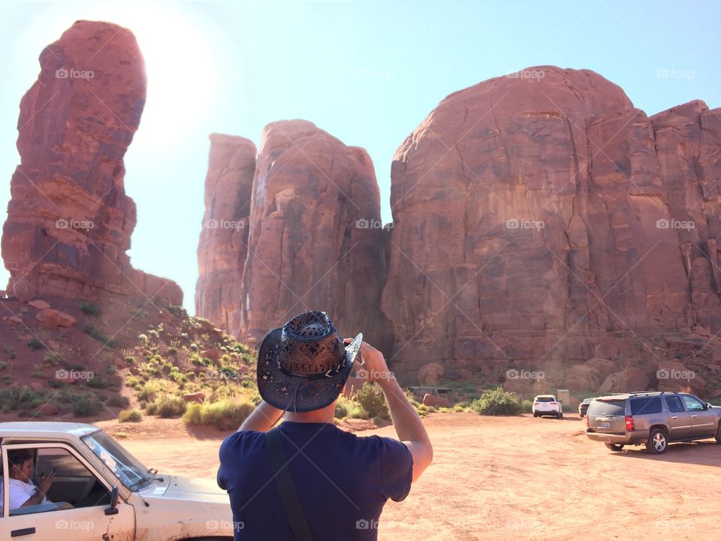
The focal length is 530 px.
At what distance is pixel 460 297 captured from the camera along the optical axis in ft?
151

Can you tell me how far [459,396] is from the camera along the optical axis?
114ft

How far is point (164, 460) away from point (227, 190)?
63.1m

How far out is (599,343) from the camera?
134 ft

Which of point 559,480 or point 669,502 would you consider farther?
point 559,480

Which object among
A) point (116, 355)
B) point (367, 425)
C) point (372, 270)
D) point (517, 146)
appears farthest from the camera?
point (372, 270)

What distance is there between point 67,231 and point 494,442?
96.6 feet

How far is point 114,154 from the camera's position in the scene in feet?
119

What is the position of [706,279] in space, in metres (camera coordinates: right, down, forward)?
(27.07, 0.73, 41.81)

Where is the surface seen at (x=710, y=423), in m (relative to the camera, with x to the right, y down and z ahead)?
(9.43, 4.12, 14.41)

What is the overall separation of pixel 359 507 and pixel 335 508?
0.31ft

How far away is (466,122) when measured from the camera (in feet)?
163

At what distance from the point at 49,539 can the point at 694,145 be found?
53.5 metres

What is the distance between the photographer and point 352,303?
177 feet

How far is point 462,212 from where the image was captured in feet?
157

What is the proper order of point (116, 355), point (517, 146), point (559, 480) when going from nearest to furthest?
1. point (559, 480)
2. point (116, 355)
3. point (517, 146)

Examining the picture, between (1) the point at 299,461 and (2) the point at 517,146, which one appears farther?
(2) the point at 517,146

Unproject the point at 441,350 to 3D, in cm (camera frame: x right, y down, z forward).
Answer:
(688, 675, 4509)

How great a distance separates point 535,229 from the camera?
146 feet

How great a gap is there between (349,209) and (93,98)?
2710 centimetres

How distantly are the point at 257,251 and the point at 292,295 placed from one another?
5.84m

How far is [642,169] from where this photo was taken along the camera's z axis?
44.6 meters

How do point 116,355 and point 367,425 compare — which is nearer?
point 367,425
